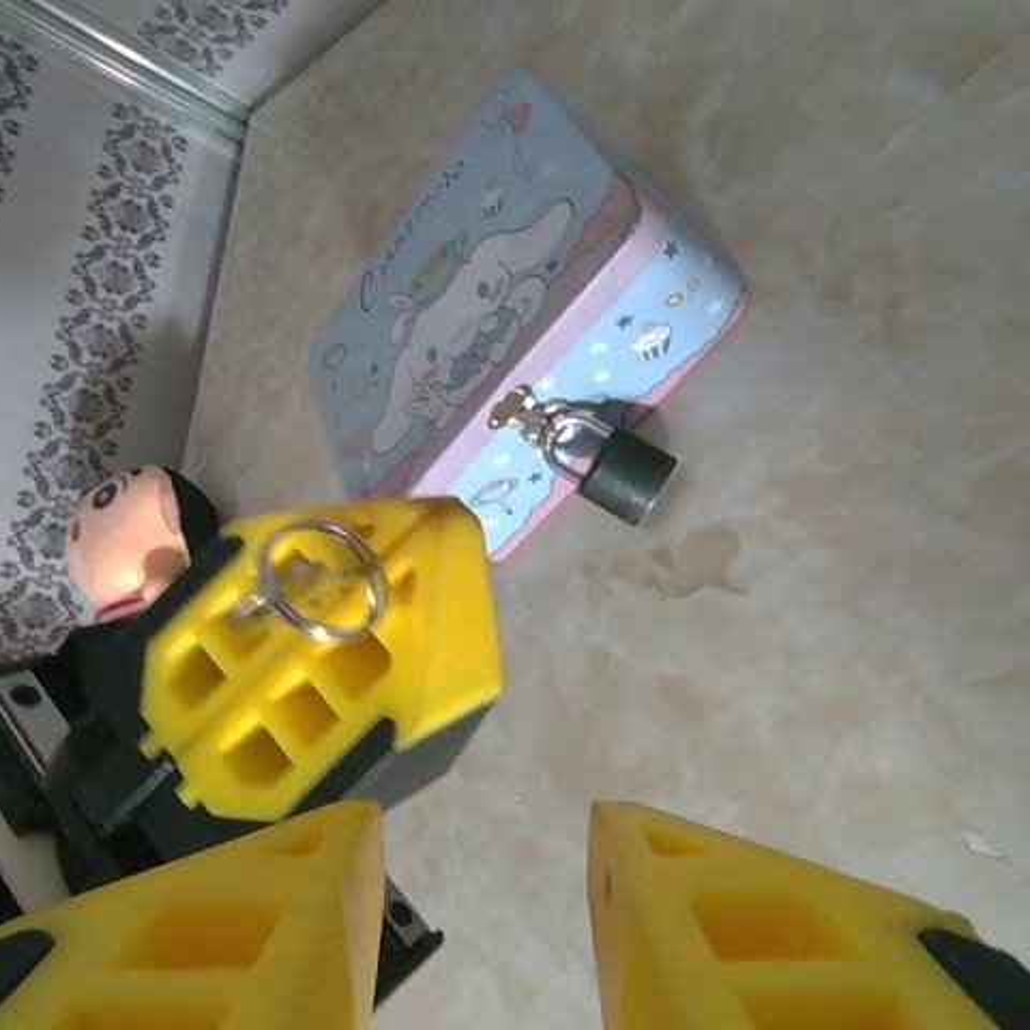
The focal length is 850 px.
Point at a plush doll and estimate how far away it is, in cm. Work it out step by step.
Pixel: (127, 539)
Endpoints: (80, 590), (183, 478)
Apparent size = sqrt((183 - 80)^2 + (590 - 478)^2) = 152 px
Physical size: about 10.5 cm
Depth = focal length * physical size / apparent size = 850 * 10.5 / 152 = 58.7 cm
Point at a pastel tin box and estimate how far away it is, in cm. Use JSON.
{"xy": [462, 282], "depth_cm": 34.2}
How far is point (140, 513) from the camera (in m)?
0.572
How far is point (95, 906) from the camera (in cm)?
6.8
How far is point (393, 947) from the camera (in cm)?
16.9
